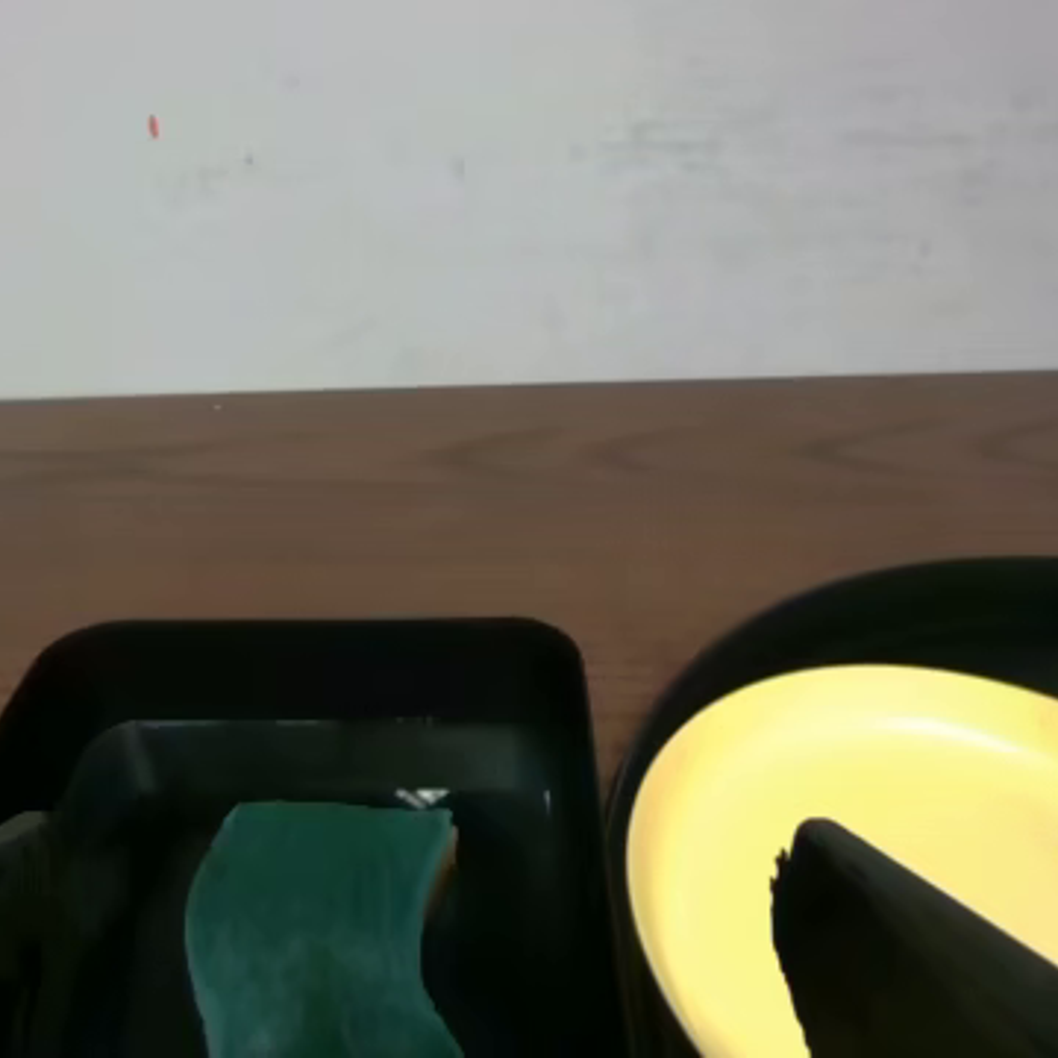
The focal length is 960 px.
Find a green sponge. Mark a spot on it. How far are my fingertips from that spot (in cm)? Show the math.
Where the fingertips would meet: pixel (414, 868), depth ≈ 9.5 cm
Green sponge: pixel (310, 894), depth ≈ 25.4 cm
Ahead = object depth - fingertip depth = 25.4 - 9.5 = 15.9 cm
Right of the fingertips ≈ -3.0 cm
Down from the fingertips ≈ 6.4 cm
Total distance = √(ahead² + right² + down²) = √(15.9² + (-3.0)² + 6.4²) = 17.4 cm
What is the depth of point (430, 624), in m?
0.334
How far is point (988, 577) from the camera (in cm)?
37.9
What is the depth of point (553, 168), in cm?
53.7
